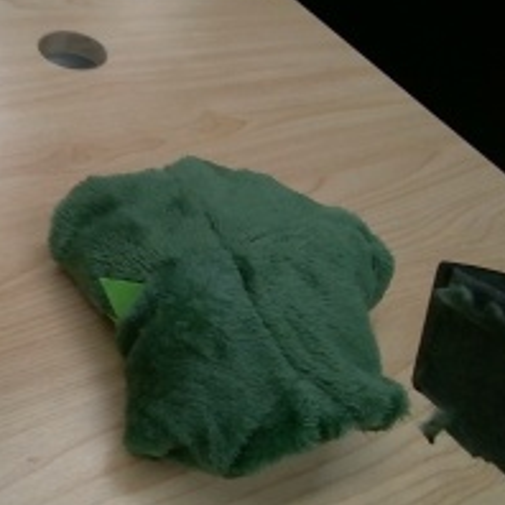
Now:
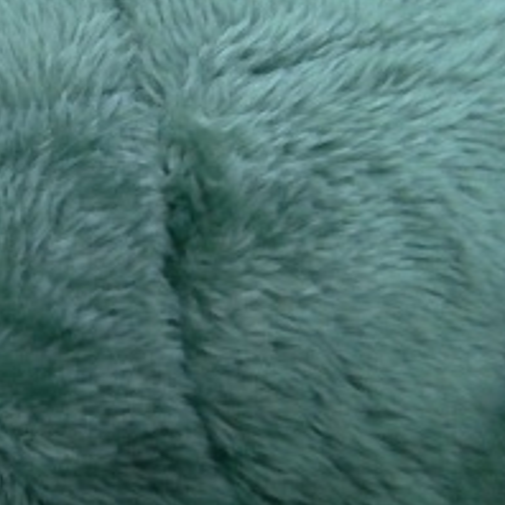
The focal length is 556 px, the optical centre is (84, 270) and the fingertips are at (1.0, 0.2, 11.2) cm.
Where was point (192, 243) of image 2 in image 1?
[248, 280]
